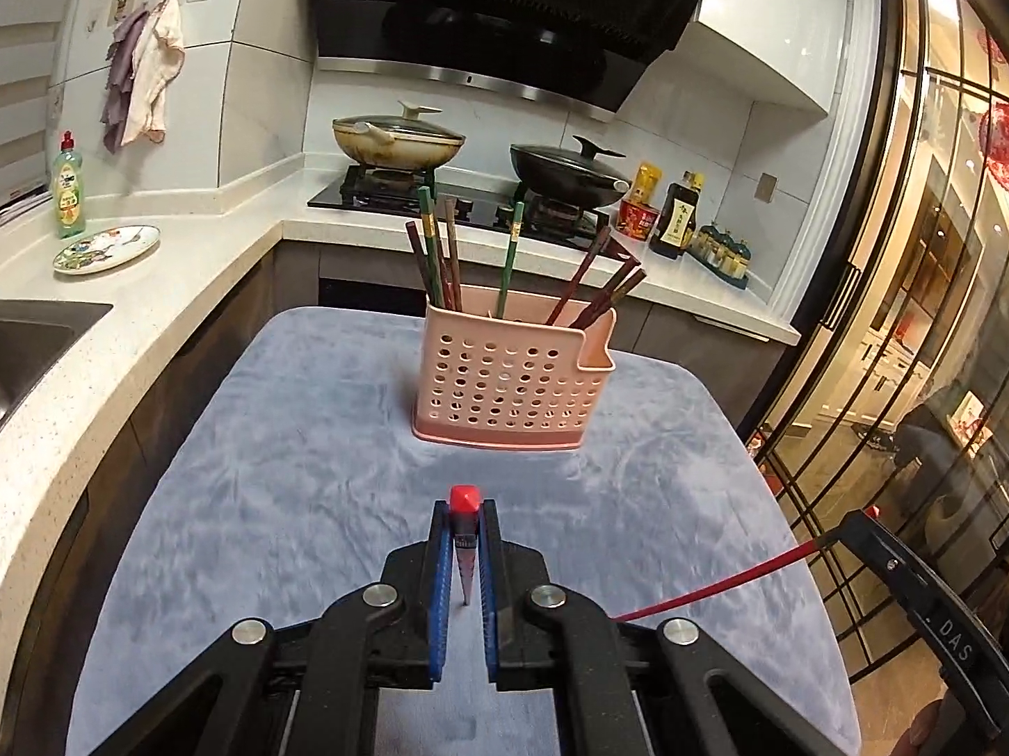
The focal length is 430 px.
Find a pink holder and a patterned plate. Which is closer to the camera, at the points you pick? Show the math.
Pink holder: at (523, 384), depth ≈ 38.9 cm
Patterned plate: at (117, 246), depth ≈ 49.5 cm
Compare the depths: 38.9 < 49.5
Closer to the camera: pink holder
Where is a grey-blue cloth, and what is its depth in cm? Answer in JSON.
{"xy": [302, 475], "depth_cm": 36.0}
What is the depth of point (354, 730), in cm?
4.3
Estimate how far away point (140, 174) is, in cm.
58.8
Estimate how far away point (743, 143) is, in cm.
108.2
